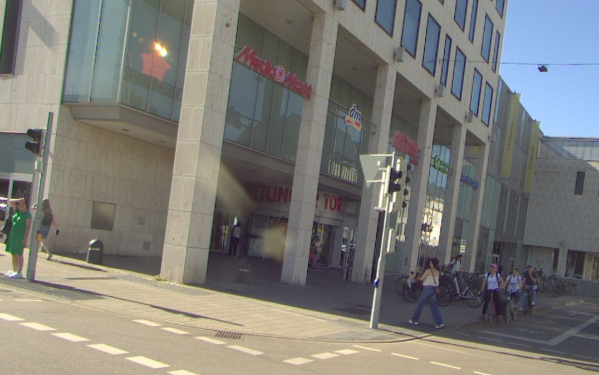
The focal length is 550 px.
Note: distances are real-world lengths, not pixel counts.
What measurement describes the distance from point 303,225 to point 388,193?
8039 mm

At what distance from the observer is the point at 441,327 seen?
12.7m

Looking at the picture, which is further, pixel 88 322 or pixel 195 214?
pixel 195 214

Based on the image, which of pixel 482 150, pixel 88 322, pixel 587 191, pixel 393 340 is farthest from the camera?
pixel 587 191

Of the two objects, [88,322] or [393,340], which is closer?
[88,322]

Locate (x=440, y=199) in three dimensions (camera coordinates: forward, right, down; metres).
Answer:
(39.05, 10.21, 0.84)

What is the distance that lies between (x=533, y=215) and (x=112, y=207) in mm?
53920

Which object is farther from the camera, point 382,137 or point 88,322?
point 382,137

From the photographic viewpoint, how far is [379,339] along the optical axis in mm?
10344

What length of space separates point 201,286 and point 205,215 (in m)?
1.87

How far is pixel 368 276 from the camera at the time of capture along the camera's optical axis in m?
23.5

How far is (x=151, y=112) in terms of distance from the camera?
17.9 meters

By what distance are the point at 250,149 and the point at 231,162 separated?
180cm

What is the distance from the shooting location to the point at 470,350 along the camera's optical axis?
10298mm

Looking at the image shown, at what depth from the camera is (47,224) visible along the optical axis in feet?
53.1

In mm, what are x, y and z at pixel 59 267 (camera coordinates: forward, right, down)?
(15362, -6513, 2124)

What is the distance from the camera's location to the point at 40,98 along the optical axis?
1864cm

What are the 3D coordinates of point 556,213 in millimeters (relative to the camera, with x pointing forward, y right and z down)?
(60554, 29285, 2794)

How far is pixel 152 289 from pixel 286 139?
1169cm

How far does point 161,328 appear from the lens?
8.87 meters

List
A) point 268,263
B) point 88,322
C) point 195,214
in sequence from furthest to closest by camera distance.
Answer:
1. point 268,263
2. point 195,214
3. point 88,322

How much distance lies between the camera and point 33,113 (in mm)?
18708

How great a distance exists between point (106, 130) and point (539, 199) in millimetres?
54727
